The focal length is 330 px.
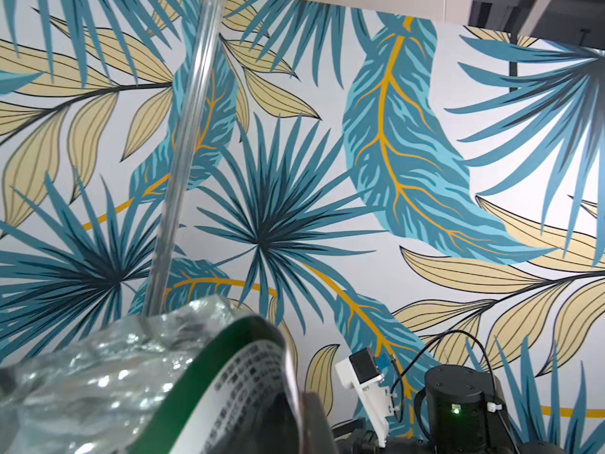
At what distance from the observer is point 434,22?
563 mm

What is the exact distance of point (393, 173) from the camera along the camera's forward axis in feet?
2.024

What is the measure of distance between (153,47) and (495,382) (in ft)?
2.473

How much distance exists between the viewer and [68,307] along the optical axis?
0.671 meters

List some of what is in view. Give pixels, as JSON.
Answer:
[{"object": "packet", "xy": [92, 410]}]

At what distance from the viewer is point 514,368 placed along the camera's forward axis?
58.9 centimetres

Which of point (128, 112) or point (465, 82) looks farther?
point (128, 112)

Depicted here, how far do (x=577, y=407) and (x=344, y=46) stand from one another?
0.720m

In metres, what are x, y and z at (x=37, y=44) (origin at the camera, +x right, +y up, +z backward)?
(-0.398, 0.256, -0.474)

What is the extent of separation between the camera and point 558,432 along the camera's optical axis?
0.579 metres

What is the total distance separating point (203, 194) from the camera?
0.799m

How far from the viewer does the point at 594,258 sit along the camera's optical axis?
0.529m

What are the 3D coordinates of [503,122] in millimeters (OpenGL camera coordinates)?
(330, 162, -544)

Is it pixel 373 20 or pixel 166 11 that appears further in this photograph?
pixel 166 11

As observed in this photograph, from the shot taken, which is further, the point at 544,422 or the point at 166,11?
the point at 166,11

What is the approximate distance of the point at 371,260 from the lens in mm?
654

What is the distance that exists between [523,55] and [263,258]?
0.592m

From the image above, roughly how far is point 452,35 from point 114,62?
600mm
